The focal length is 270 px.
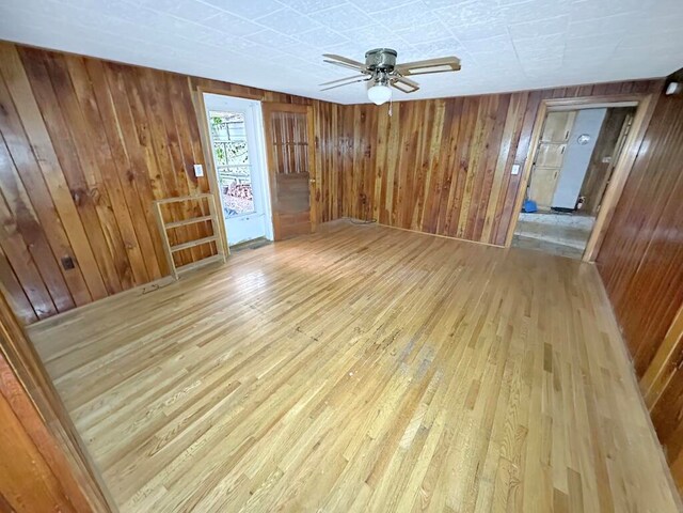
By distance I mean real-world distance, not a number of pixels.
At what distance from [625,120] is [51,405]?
341 inches

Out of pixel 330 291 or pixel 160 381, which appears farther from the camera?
pixel 330 291

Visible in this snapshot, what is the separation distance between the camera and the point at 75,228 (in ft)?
8.05

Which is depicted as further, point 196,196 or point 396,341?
point 196,196

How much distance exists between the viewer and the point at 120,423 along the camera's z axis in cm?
155

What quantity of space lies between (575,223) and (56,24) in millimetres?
7609

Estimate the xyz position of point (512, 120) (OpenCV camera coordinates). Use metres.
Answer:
(2.41, -1.91, 3.73)

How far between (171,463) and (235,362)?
668mm

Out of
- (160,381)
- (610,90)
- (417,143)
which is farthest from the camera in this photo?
(417,143)

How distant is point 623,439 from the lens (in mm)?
1487

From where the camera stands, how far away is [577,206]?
639cm

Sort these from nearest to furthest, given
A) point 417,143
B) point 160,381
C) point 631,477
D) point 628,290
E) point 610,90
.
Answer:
1. point 631,477
2. point 160,381
3. point 628,290
4. point 610,90
5. point 417,143

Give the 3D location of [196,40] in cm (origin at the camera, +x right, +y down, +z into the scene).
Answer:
(-105, -157, 194)

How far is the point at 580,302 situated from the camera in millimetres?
2738

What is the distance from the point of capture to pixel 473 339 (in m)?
2.23

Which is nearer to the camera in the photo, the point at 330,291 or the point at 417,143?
the point at 330,291

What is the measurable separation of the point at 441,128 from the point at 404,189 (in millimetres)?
1121

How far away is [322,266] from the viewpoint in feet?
11.5

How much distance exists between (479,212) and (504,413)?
3.38 meters

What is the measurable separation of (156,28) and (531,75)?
3.36 meters

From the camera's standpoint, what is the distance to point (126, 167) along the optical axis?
2672mm

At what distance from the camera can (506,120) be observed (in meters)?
3.77

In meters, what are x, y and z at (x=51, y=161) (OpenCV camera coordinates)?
(-2.46, -0.80, 2.26)
